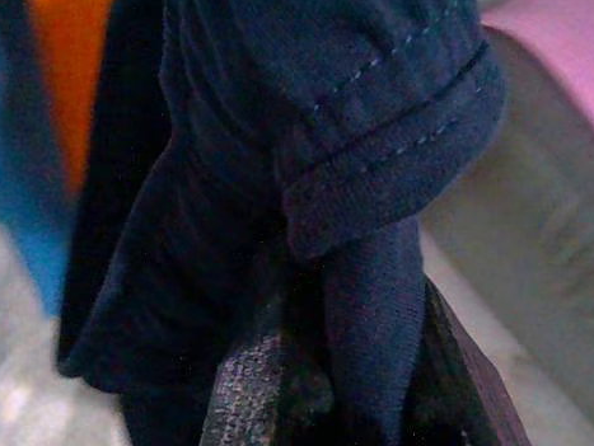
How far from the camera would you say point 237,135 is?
79 millimetres

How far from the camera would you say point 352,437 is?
59 millimetres

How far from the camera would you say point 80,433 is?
723 millimetres

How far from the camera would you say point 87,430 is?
727 millimetres

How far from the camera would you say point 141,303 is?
114 millimetres

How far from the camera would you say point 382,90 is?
63 millimetres

